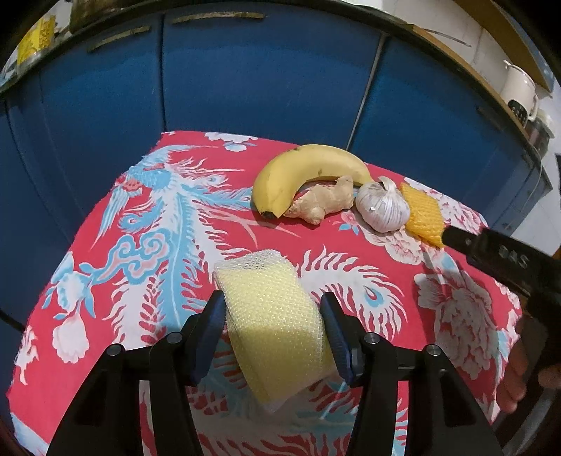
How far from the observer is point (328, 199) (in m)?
0.175

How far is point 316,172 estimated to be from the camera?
0.665 feet

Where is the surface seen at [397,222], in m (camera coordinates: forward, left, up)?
(0.170, -0.108, 0.016)

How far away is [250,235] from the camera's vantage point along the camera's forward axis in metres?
0.165

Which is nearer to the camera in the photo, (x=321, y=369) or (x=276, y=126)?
(x=321, y=369)

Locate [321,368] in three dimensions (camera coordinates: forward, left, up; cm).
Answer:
(9.6, -2.4, -6.6)

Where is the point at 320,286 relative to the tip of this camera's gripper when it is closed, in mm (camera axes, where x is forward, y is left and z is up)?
(14, -31, 3)

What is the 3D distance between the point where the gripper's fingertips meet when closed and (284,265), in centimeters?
2.0

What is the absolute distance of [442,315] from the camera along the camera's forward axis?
13.7 centimetres

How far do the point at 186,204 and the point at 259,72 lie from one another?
0.281 m

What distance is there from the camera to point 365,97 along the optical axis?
12.51 inches

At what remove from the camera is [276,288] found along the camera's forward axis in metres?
0.119

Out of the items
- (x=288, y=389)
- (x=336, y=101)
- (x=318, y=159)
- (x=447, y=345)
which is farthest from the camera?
(x=336, y=101)

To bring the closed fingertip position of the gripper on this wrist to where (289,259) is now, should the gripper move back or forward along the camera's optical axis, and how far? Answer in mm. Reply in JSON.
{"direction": "forward", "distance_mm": 25}

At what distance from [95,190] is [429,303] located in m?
0.680

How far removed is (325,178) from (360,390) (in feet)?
0.625

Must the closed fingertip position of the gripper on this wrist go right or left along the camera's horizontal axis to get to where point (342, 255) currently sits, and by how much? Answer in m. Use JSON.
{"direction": "right", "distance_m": 0.053}

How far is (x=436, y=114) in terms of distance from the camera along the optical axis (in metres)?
0.314

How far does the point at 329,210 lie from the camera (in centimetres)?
18.0

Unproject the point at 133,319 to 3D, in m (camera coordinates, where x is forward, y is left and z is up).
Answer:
(0.108, 0.089, -0.050)

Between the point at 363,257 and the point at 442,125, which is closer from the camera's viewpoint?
the point at 363,257

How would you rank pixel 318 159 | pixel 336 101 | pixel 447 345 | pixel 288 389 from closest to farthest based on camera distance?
pixel 288 389
pixel 447 345
pixel 318 159
pixel 336 101

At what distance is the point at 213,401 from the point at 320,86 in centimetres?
43.4

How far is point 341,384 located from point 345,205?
0.147 m

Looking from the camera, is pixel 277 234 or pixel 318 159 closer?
pixel 277 234

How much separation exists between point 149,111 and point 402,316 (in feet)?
1.605

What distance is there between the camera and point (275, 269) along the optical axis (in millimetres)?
129
